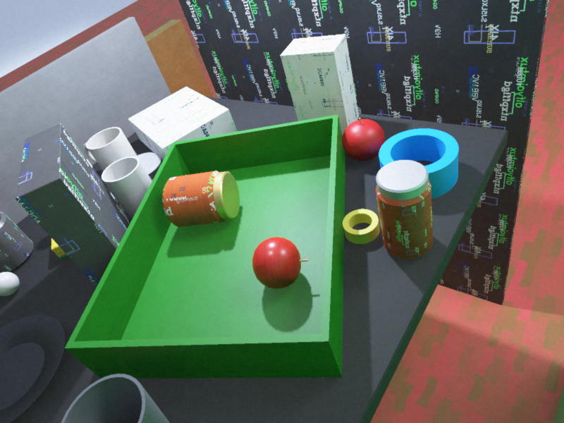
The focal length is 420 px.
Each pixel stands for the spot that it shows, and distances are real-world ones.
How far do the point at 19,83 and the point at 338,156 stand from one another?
0.68m

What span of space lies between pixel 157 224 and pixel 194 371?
0.27 metres

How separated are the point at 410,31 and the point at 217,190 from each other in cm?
45.8

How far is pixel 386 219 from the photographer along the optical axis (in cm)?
49.1

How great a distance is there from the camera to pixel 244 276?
573mm

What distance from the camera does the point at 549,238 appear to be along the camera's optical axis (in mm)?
1223

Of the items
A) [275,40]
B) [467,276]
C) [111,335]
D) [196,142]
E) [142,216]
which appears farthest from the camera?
[467,276]

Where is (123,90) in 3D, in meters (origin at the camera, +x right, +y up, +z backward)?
(-0.391, 0.298, -1.030)

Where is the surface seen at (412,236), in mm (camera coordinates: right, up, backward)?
(153, -29, -492)

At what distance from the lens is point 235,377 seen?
471 mm

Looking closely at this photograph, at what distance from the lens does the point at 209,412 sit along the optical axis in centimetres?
45.0

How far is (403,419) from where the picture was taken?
38.49 inches

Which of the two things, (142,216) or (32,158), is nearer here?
(32,158)

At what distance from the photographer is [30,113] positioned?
0.88 m

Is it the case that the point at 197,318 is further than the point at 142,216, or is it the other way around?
the point at 142,216

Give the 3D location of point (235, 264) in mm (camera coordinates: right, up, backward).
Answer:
(-67, -75, -596)

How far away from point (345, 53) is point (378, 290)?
1.339 ft

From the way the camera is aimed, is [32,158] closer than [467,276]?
Yes

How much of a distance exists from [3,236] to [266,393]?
1.747 ft

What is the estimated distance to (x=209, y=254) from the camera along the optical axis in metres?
0.62

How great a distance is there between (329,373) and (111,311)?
11.45 inches

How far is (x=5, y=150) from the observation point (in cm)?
85.7

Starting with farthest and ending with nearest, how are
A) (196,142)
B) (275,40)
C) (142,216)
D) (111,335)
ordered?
1. (275,40)
2. (196,142)
3. (142,216)
4. (111,335)
